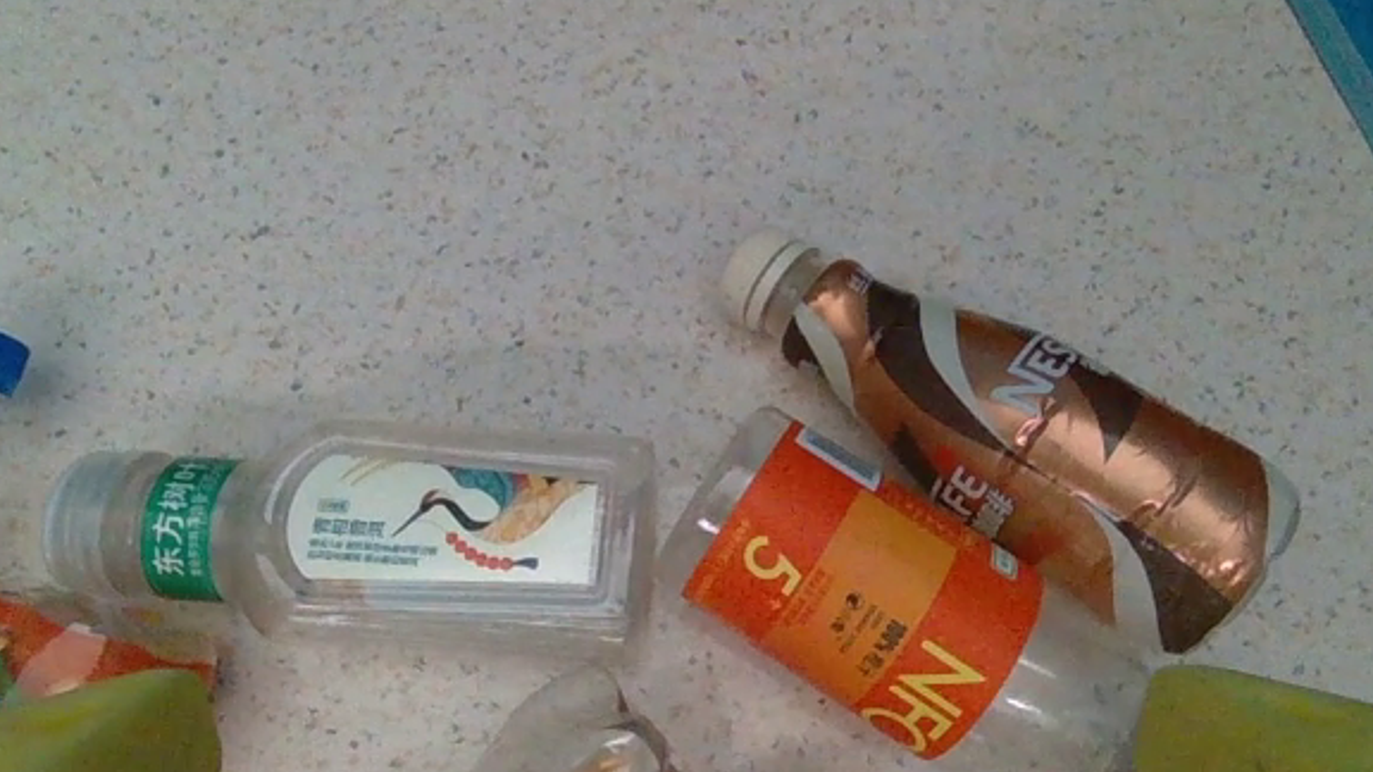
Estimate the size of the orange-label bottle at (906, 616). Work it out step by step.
Physical size ≈ 7.5 cm
Edge pixels: (737, 503), (1004, 682)
Size in the image = √((1004 − 737)² + (682 − 503)²) = 321 px
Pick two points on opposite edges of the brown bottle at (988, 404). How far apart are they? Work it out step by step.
Physical size ≈ 16.2 cm
Edge pixels: (748, 238), (1254, 588)
Size in the image = √((1254 − 748)² + (588 − 238)²) = 615 px
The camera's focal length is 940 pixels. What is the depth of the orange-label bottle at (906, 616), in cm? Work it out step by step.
Distance from the camera = focal length × physical size ÷ size in the image = 940 × 7.5 ÷ 321 = 22.0 cm
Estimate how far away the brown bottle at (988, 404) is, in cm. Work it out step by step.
Distance from the camera = focal length × physical size ÷ size in the image = 940 × 16.2 ÷ 615 = 24.8 cm
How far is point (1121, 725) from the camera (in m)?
0.223
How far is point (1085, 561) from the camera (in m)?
0.238
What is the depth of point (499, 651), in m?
0.277
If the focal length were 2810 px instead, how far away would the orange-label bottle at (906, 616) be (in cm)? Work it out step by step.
Distance from the camera = focal length × physical size ÷ size in the image = 2810 × 7.5 ÷ 321 = 65.7 cm
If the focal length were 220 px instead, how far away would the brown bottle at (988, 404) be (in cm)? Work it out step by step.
Distance from the camera = focal length × physical size ÷ size in the image = 220 × 16.2 ÷ 615 = 5.8 cm
